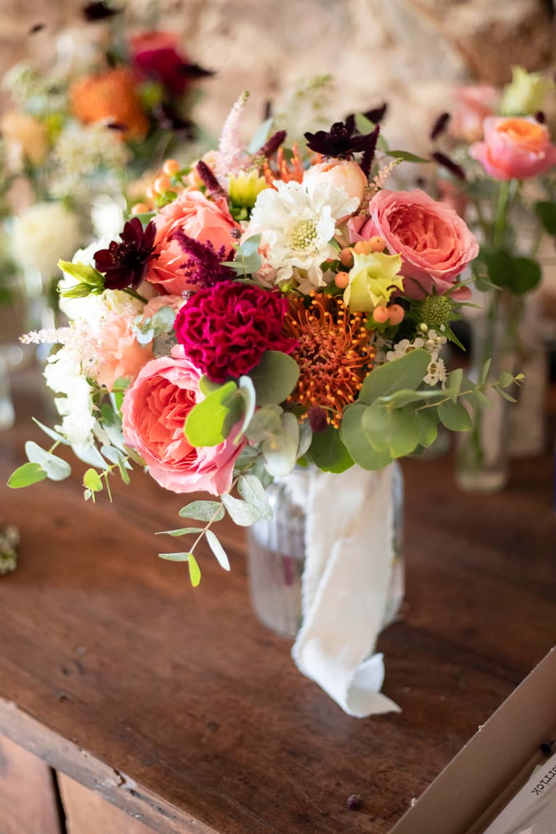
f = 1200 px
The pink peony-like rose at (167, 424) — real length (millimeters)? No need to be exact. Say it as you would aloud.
Seventy-six millimetres.
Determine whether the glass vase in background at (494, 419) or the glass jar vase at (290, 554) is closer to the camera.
The glass jar vase.
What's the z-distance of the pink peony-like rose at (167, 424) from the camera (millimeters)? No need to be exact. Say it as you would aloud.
Six hundred sixty-three millimetres.
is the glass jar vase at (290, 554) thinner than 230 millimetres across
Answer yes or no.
Yes.
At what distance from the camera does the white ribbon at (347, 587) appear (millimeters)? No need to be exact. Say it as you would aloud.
Seven hundred ninety-five millimetres.
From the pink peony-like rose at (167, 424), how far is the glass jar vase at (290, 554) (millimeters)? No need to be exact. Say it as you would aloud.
Two hundred one millimetres.
